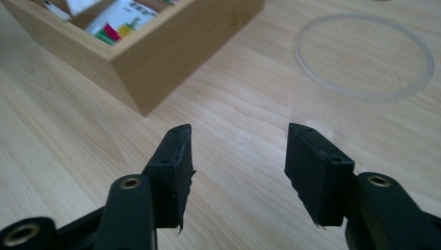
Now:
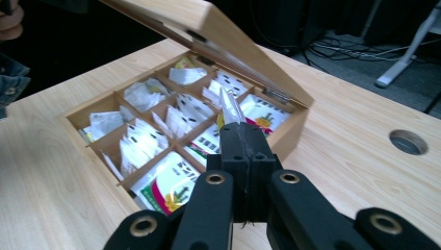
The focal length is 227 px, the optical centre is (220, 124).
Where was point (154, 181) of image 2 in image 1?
[106, 22]
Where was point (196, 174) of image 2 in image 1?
[149, 10]
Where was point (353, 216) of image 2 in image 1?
[319, 53]
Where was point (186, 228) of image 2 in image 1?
on the gripper
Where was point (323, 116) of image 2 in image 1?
out of view
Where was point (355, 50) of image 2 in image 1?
out of view
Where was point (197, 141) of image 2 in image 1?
out of view
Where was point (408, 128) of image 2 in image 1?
out of view
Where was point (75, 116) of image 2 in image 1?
out of view
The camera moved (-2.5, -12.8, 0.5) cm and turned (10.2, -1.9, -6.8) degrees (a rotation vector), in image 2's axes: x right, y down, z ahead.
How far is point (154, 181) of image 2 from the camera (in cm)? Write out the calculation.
In image 1: (106, 22)
Lens distortion: small
Without the rotation = (106, 22) rotated by (-10.2, 1.9, 6.8) degrees = (132, 57)
Disparity in y = 57 - 181 = -124 px
Pixels from centre = 57 - 124 = -67 px
Depth = (focal length × move down - pixels from centre × move ahead) / disparity = (227 × (-12.8) - (-67) × 0.5) / (-124) = (-2905.6 - (-33.5)) / (-124) = -2872.1 / (-124) = 23.2 cm
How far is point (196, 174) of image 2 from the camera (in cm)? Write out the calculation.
In image 1: (149, 10)
Lens distortion: small
Without the rotation = (149, 10) rotated by (-10.2, 1.9, 6.8) degrees = (172, 51)
Disparity in y = 51 - 174 = -123 px
Pixels from centre = 51 - 124 = -73 px
Depth = (focal length × move down - pixels from centre × move ahead) / disparity = (227 × (-12.8) - (-73) × 0.5) / (-123) = (-2905.6 - (-36.5)) / (-123) = -2869.1 / (-123) = 23.3 cm
